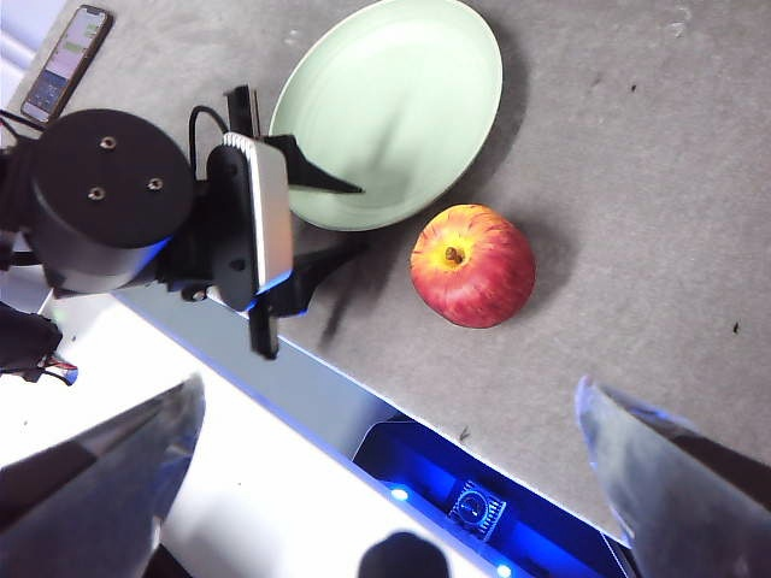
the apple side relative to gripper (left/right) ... right
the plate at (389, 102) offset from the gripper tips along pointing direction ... 35cm
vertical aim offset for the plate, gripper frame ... up: 5cm
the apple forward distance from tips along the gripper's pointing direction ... 17cm
